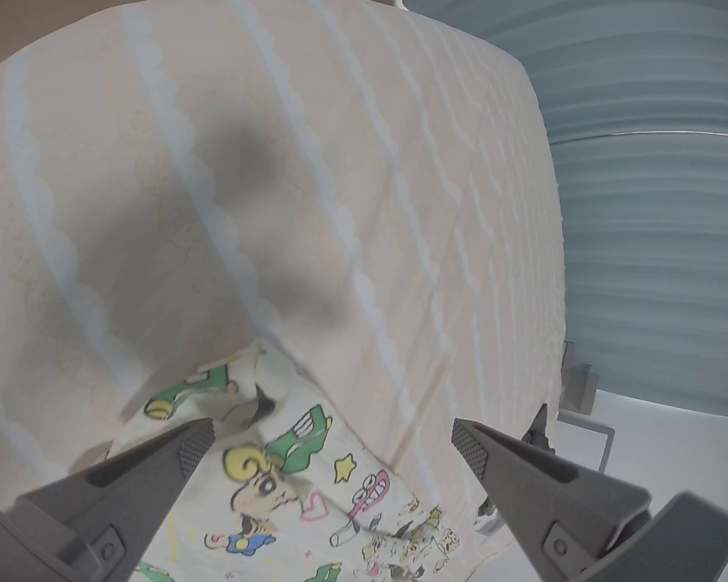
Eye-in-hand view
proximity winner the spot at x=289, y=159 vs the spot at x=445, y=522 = the spot at x=289, y=159
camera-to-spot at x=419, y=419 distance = 25.2 centimeters
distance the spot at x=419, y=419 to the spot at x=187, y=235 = 26.5 centimeters
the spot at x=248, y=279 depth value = 13.1 centimeters
